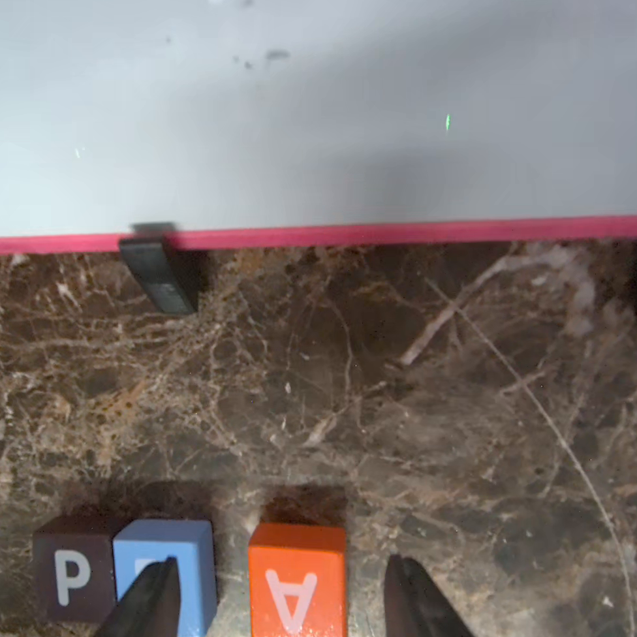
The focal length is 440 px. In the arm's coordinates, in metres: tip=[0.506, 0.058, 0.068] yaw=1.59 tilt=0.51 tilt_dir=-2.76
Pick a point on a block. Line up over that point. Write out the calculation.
Block: pixel (295, 555)
Spot straight below the gripper: (308, 501)
Gap right in the image ~ -0.002 m
Gap up in the image ~ -0.010 m
Image right, in the arm's axes = (cos(yaw), sin(yaw)) = (cos(1.59), sin(1.59)) = (-0.019, 1.000)
Image up, in the arm's axes = (-sin(yaw), cos(yaw)) = (-1.000, -0.019)
Move = gap right * image right + gap up * image up = -0.002 * (-0.019, 1.000) + (-0.010) * (-1.000, -0.019) = (0.010, -0.002) m
Target = tip + move = (0.506, 0.058) + (0.010, -0.002) = (0.516, 0.056) m
Length of the move = sqrt(0.010**2 + (-0.002)**2) = 0.010 m
Lined up already (within 0.02 m)? 0.010 < 0.02, so yes
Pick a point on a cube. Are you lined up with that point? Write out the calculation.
Cube: pixel (74, 560)
Spot straight below the gripper: (308, 501)
Gap right in the image ~ -0.077 m
Gap up in the image ~ -0.020 m
Image right, in the arm's axes = (cos(yaw), sin(yaw)) = (cos(1.59), sin(1.59)) = (-0.019, 1.000)
Image up, in the arm's axes = (-sin(yaw), cos(yaw)) = (-1.000, -0.019)
Move = gap right * image right + gap up * image up = -0.077 * (-0.019, 1.000) + (-0.020) * (-1.000, -0.019) = (0.021, -0.077) m
Target = tip + move = (0.506, 0.058) + (0.021, -0.077) = (0.527, -0.019) m
Length of the move = sqrt(0.021**2 + (-0.077)**2) = 0.080 m
Lined up (within 0.02 m)? 0.080 >= 0.02, so no
